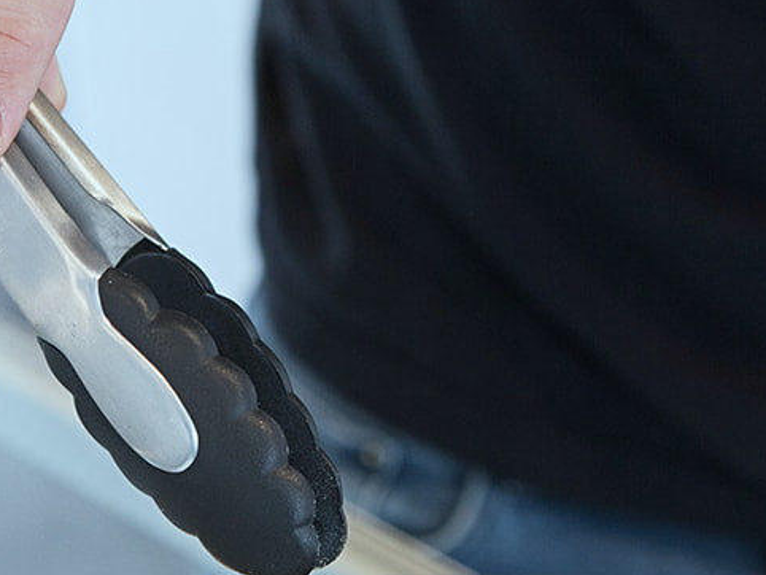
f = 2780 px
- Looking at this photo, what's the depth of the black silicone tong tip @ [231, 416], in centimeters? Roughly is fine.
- Roughly 40cm from the viewpoint.
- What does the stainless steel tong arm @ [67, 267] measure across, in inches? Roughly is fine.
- Approximately 1in.
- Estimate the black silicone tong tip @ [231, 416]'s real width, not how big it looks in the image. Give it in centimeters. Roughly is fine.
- About 3cm, judging by the image.
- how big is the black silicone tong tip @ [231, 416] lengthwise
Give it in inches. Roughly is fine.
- Roughly 2in at its longest.
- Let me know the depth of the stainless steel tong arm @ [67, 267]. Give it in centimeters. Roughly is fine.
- Looks like 42cm.
